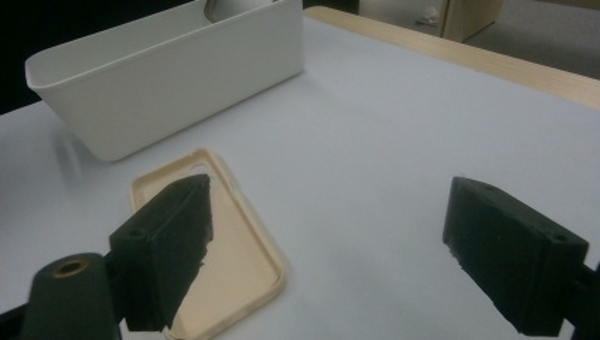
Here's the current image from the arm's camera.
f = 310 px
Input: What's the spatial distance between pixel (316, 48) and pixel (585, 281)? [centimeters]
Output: 42.8 centimeters
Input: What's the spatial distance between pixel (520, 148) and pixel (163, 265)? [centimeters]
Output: 29.7 centimeters
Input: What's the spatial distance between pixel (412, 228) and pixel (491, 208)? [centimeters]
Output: 15.4 centimeters
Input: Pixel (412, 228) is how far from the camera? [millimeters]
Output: 222 millimeters
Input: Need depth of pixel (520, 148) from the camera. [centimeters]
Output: 26.2 centimeters
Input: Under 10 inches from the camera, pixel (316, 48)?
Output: No
